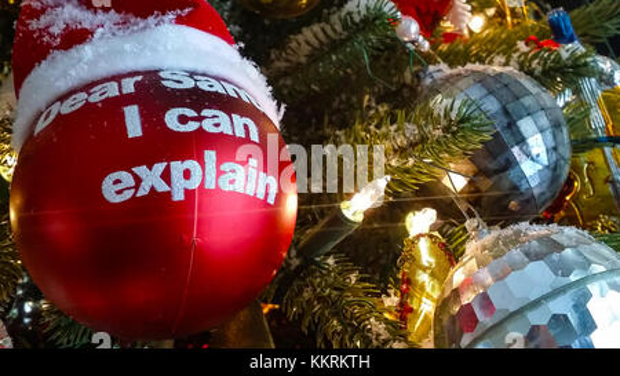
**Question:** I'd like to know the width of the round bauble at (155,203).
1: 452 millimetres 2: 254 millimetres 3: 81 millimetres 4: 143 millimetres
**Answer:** 3

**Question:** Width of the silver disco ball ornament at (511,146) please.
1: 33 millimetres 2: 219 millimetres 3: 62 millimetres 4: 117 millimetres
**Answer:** 3

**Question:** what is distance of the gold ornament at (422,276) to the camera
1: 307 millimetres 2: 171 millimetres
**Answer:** 1

